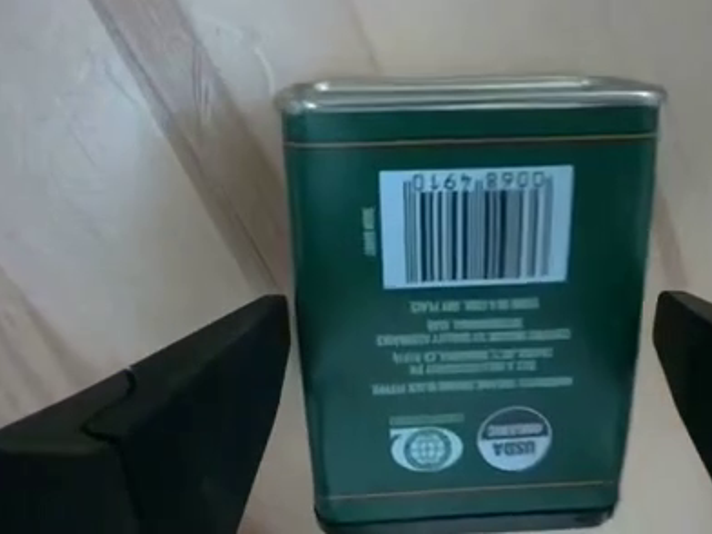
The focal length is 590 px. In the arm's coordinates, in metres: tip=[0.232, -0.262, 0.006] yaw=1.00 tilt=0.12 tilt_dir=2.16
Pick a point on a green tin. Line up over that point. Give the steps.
Green tin: pixel (469, 298)
Where the gripper would land: (482, 315)
Gap right in the picture ≈ -0.005 m
Gap up in the picture ≈ 0.009 m
Picture right, in the arm's axes = (cos(yaw), sin(yaw)) = (cos(1.00), sin(1.00)) = (0.540, 0.841)
Picture up, in the arm's axes = (-sin(yaw), cos(yaw)) = (-0.841, 0.540)
Move = gap right × picture right + gap up × picture up = -0.005 × (0.540, 0.841) + 0.009 × (-0.841, 0.540) = (-0.010, 0.001) m
New position = tip + move = (0.232, -0.262) + (-0.010, 0.001) = (0.222, -0.261) m
Length of the move = √((-0.010)² + 0.001²) = 0.010 m
Already lined up (within 0.02 m)? 0.010 < 0.02, so yes
